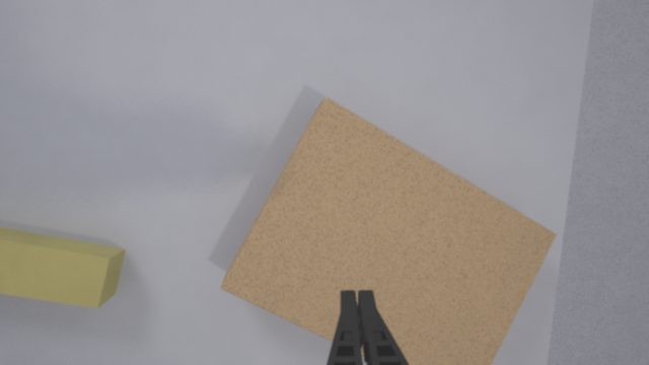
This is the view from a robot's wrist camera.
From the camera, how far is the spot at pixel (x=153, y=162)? Approximately 25.2 centimetres.
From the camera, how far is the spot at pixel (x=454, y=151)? Approximately 28.7 centimetres.
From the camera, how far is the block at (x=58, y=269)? Approximately 22.0 centimetres.
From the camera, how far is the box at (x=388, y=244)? Approximately 24.2 centimetres.
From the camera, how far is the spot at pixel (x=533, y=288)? Approximately 30.3 centimetres.
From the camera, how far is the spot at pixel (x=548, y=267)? Approximately 30.4 centimetres.
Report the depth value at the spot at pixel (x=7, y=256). Approximately 21.5 centimetres.
